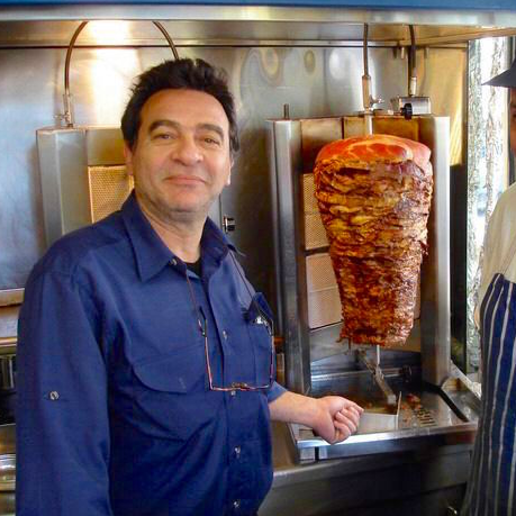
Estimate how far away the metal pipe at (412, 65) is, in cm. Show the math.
Opposite edges: (412, 25), (412, 97)
Physical span ~ 23.2 cm
Apparent span = 97 - 25 = 72 px
Focal length ~ 740 px
Distance = focal length * physical span / apparent span = 740 * 23.2 / 72 = 238.4 cm
